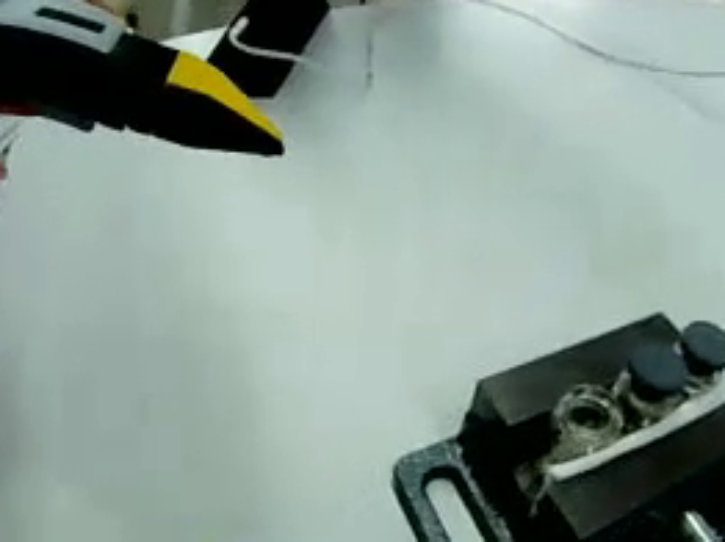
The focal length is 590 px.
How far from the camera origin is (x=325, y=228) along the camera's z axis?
30.3 centimetres

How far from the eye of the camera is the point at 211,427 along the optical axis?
21.5cm

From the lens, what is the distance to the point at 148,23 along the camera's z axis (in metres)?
2.686

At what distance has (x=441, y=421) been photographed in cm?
21.5

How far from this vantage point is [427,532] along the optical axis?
17.7cm

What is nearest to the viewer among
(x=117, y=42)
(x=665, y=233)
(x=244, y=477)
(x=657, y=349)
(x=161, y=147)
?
(x=657, y=349)

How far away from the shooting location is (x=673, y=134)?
15.05 inches

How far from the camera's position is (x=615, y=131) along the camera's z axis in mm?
381

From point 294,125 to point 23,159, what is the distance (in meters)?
0.208

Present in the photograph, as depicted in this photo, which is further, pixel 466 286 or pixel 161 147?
pixel 161 147

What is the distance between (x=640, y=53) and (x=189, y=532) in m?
0.555

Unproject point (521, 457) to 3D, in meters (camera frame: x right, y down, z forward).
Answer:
(0.049, 0.057, 0.169)

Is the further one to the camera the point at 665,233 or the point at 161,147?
the point at 161,147

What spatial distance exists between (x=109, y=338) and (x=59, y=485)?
2.98 inches

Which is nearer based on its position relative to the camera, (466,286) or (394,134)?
(466,286)

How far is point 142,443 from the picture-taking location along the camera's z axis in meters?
0.209

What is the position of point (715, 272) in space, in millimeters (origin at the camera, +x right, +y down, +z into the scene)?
(187, 0, 272)

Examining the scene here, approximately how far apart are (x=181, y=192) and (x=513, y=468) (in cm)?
25.0

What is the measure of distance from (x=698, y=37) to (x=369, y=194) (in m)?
0.509

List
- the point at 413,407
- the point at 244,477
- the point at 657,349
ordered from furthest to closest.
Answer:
the point at 413,407 → the point at 244,477 → the point at 657,349

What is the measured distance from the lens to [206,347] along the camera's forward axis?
0.806 feet

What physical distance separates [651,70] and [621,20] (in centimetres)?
15.3

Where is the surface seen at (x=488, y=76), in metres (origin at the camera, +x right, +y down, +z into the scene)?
(0.100, -0.157, 0.446)
